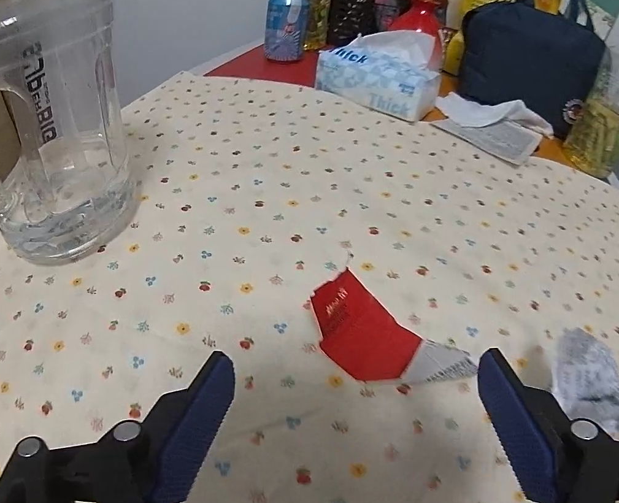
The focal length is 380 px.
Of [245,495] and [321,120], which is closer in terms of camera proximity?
[245,495]

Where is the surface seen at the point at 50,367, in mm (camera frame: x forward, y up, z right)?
(171, -64, -150)

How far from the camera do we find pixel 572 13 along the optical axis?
1.385 feet

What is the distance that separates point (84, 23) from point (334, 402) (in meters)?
0.24

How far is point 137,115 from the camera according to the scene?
1.234 feet

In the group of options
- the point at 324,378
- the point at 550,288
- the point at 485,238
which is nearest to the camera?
the point at 324,378

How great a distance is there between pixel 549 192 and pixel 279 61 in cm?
43.4

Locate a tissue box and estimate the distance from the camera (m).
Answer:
(379, 75), 0.390 m

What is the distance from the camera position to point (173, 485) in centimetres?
6.7

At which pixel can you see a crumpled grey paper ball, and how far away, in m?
(591, 382), 0.138 m

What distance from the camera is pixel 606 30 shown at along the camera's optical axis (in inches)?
19.81

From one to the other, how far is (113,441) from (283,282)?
16.8 centimetres

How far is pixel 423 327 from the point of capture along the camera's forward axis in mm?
216

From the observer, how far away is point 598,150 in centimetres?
39.1

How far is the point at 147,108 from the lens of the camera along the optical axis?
1.280 feet

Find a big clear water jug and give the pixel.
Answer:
[42, 121]

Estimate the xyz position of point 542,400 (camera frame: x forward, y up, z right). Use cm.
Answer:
(7.6, -3.8, 5.7)

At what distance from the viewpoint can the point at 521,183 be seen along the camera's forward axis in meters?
0.35

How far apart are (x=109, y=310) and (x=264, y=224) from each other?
0.403 ft

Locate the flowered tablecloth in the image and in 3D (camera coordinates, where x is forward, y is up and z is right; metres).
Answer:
[293, 207], at (0.283, 0.033, -0.012)

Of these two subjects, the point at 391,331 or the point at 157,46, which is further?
the point at 157,46

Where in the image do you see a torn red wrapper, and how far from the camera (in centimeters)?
(364,339), 20.1 centimeters
